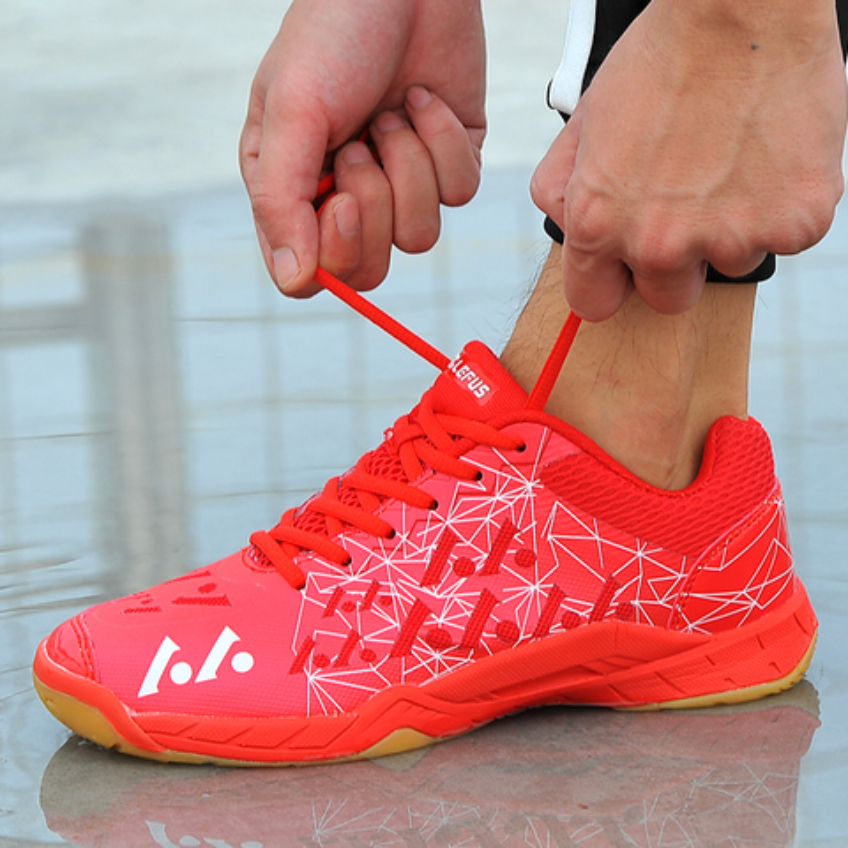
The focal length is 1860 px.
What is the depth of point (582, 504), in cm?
67.9
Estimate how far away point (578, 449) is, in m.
0.678
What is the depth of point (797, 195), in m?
0.595
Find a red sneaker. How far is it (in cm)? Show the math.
Position in the image: (449, 592)
Edge pixels: (36, 682), (783, 523)
Span in pixels = √((783 - 36)² + (682 - 523)²) = 764 px
True span ≈ 27.9 cm
Distance from the camera = focal length × true span / span in pixels = 1860 × 27.9 / 764 = 67.9 cm
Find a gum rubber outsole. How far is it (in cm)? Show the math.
Position in the image: (463, 695)
Edge pixels: (55, 716), (813, 647)
Span in pixels = √((813 - 55)² + (716 - 647)²) = 761 px
True span ≈ 27.6 cm
Distance from the camera = focal length × true span / span in pixels = 1860 × 27.6 / 761 = 67.5 cm
